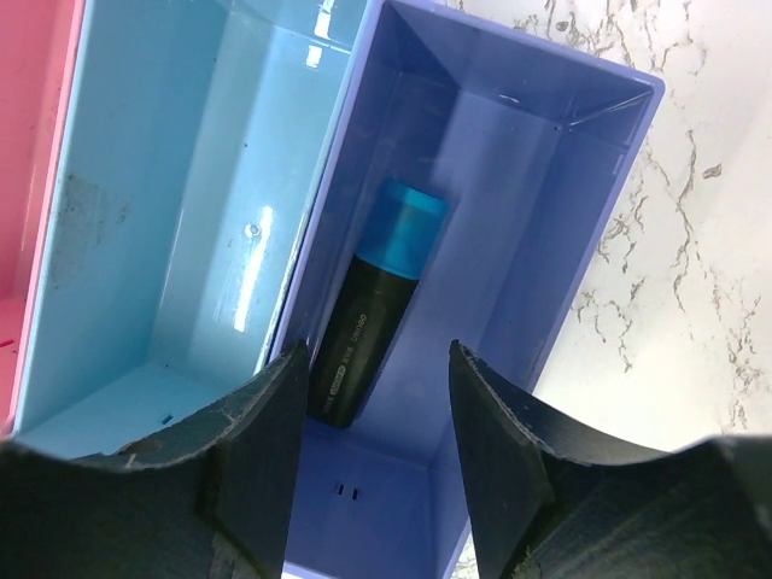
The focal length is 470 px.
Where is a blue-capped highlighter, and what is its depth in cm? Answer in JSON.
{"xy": [403, 226], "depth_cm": 17.8}
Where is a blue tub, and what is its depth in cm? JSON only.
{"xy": [205, 107], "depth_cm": 19.3}
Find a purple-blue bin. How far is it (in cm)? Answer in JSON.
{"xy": [519, 127], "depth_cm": 18.1}
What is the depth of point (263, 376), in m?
0.114
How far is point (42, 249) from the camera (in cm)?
13.8
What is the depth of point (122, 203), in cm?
16.3
